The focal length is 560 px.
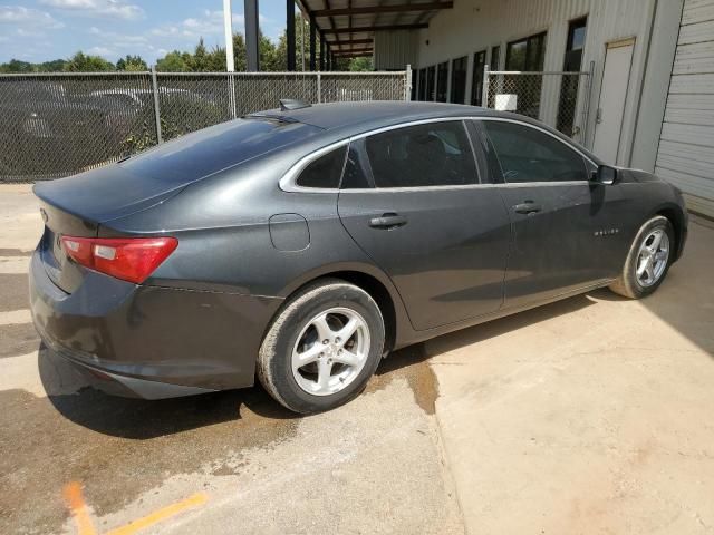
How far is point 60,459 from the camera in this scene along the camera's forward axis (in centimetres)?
271

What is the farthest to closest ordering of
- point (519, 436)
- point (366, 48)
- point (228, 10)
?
1. point (366, 48)
2. point (228, 10)
3. point (519, 436)

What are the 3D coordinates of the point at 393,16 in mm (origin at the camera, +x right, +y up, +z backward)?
(1525, 10583, -23562)

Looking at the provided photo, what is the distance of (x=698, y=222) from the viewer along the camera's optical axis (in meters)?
7.54

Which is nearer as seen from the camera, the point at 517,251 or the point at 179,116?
the point at 517,251

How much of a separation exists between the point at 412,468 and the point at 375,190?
145cm

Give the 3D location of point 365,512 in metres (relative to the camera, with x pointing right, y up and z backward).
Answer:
(0.04, -1.04, -2.38)

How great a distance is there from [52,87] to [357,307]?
9382mm

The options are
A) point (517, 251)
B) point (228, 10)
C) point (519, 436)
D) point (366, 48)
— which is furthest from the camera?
point (366, 48)

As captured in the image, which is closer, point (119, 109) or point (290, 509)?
point (290, 509)

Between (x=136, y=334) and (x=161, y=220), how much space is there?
0.52m

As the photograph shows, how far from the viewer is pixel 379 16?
76.5 feet

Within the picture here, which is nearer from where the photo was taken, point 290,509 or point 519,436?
point 290,509

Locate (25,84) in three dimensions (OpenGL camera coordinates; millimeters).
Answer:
(-5824, 3220, -9828)

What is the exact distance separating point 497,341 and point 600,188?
4.41 feet

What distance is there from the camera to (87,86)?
987 cm

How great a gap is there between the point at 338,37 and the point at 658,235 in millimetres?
31892

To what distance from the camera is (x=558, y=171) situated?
3.95m

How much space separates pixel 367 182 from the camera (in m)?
3.06

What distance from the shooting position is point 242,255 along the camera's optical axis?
2594mm

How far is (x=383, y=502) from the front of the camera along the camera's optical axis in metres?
2.44

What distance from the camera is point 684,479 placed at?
257cm

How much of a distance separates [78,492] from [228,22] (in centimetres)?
1216
